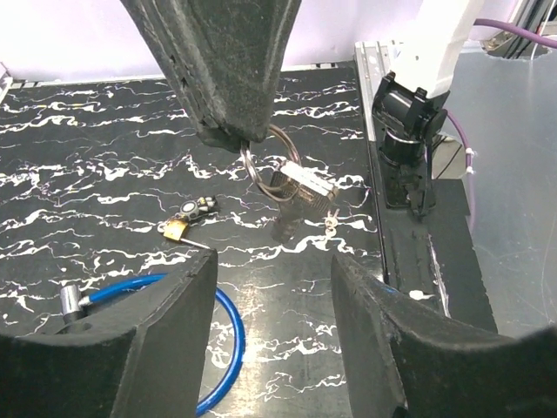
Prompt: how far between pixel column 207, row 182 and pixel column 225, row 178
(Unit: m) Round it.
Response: 0.03 m

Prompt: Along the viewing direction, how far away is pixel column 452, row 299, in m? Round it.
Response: 0.46 m

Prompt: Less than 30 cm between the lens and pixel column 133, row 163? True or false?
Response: False

